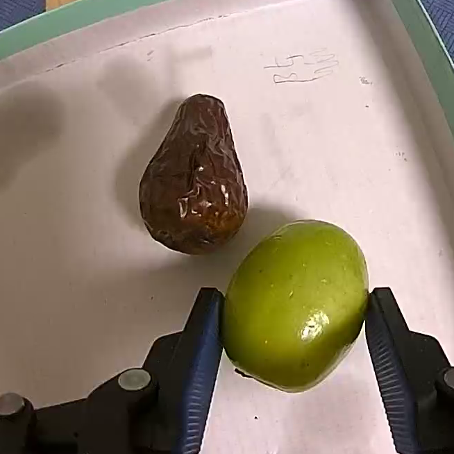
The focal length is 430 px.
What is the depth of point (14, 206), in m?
0.150
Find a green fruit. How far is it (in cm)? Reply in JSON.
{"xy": [294, 307], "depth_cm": 9.4}
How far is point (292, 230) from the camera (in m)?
0.110
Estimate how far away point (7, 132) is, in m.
0.160
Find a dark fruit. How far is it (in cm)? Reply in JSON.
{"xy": [190, 187], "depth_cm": 11.9}
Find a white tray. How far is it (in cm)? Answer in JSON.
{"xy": [9, 156], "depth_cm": 15.7}
